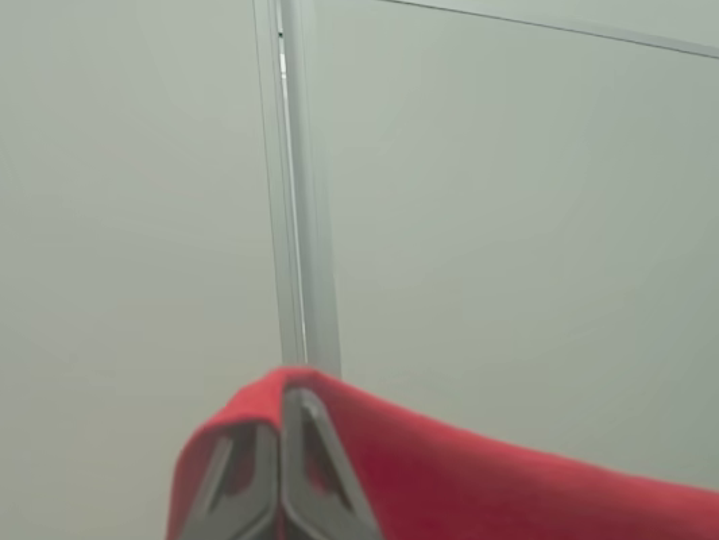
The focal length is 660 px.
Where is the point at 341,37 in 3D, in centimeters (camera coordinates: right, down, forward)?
(-2.3, -26.6, 78.3)

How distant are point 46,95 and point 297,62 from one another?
0.27 metres

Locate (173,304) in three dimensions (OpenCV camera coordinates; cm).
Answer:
(-18.6, 3.5, 64.4)

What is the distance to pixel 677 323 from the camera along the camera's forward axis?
1.00m

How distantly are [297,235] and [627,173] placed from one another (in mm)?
524

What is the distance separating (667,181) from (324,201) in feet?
1.84

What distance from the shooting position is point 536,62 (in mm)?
929

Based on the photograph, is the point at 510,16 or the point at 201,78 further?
the point at 510,16

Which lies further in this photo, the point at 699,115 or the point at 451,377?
the point at 699,115

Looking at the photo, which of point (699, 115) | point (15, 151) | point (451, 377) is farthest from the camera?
point (699, 115)

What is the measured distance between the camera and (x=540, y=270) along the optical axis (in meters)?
0.89

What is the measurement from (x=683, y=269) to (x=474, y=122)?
1.338 feet

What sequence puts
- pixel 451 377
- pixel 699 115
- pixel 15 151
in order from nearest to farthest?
pixel 15 151
pixel 451 377
pixel 699 115

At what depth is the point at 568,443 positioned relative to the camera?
0.88m

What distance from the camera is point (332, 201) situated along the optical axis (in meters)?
0.75

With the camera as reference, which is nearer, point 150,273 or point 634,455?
point 150,273

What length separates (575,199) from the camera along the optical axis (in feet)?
3.07

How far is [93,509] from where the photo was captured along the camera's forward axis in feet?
1.88

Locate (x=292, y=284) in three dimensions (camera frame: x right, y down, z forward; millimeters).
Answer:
(-75, 17, 716)

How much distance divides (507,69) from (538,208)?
0.606ft

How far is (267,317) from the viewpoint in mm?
697

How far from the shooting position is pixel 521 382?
854mm

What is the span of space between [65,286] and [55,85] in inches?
7.52
